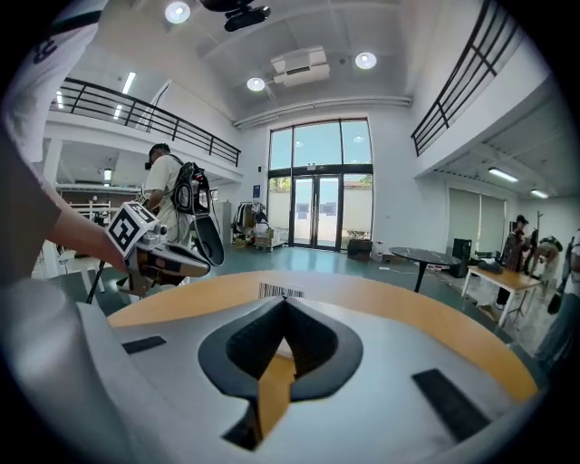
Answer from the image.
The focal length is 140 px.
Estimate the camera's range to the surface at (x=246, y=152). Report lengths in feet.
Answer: about 15 ft
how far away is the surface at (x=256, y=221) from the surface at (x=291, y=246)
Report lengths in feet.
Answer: about 4 ft
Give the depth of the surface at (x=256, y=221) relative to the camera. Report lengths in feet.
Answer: about 13 ft
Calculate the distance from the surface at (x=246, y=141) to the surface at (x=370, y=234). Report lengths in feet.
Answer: about 17 ft
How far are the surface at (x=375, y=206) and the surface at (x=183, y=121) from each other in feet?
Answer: about 18 ft
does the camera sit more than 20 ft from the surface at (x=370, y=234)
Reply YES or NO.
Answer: NO
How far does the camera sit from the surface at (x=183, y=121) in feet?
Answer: about 8 ft
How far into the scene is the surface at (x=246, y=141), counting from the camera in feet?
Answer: about 15 ft
